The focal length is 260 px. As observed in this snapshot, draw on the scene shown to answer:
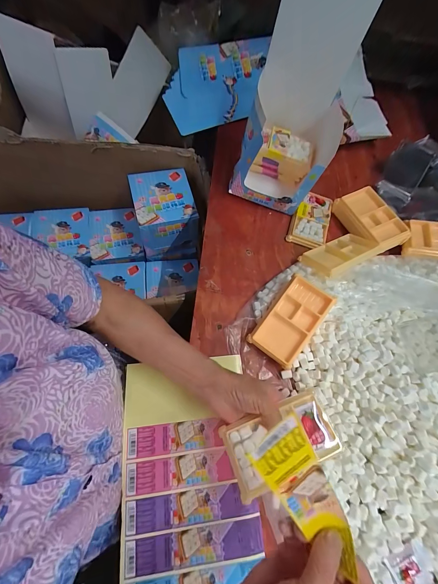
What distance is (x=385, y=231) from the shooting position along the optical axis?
19.85 inches

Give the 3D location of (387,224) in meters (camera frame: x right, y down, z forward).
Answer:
(0.332, -0.134, 0.506)

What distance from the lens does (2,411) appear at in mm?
180

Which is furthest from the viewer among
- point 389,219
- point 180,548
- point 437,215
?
point 437,215

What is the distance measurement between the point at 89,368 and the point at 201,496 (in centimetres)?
22.8

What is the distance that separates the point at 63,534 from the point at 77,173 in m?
0.710

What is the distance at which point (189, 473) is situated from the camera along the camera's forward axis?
0.339 m

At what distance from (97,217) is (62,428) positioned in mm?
655

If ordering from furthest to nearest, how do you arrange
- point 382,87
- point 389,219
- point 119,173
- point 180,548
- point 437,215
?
point 382,87, point 119,173, point 437,215, point 389,219, point 180,548

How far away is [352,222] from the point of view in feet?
1.731

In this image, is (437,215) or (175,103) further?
(175,103)

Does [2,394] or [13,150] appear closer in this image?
[2,394]

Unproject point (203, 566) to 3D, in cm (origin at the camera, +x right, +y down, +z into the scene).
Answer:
(-1.9, 33.0, 30.9)

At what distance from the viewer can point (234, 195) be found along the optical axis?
0.548 m

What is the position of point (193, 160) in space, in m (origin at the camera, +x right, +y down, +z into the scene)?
(-0.065, -0.335, 0.654)

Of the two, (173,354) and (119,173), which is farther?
(119,173)

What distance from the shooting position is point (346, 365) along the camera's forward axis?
40.4 cm

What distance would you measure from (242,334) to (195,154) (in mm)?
476

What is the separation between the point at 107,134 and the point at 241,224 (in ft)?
1.946

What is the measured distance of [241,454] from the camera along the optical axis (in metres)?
0.305

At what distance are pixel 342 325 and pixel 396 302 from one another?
11.5cm

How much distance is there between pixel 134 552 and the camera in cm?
30.6

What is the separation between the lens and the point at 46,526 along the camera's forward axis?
0.216 m
